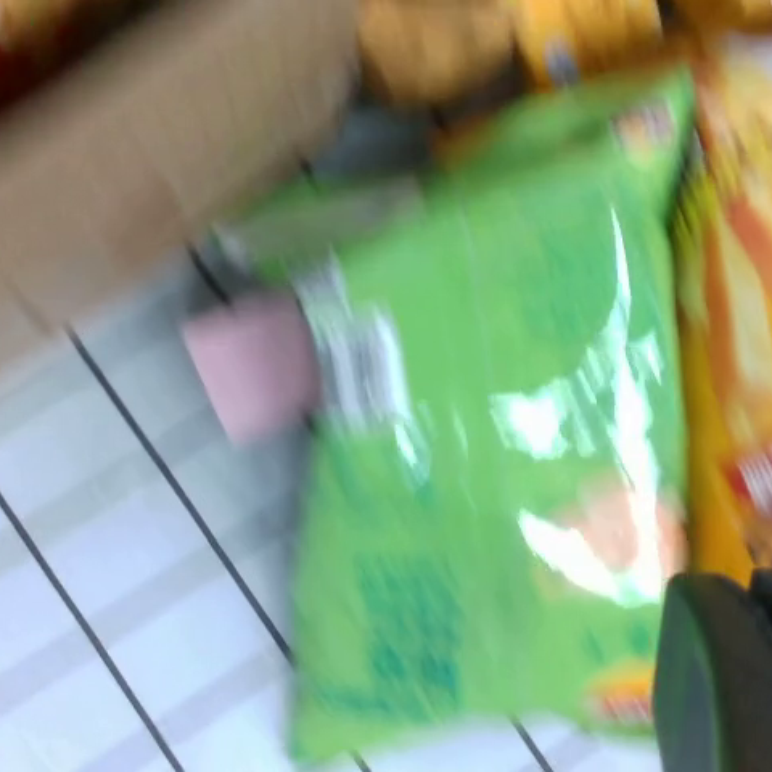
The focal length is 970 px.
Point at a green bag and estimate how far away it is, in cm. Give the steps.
Pixel: (491, 537)
Edges: (324, 414), (682, 418)
Apparent size = √((682 - 324)² + (418 - 414)²) = 358 px
True size ≈ 9.3 cm
Distance = focal length × true size / apparent size = 970 × 9.3 / 358 = 25.2 cm
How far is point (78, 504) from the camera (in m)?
0.31
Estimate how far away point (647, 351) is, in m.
0.25
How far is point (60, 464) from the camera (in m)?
0.31
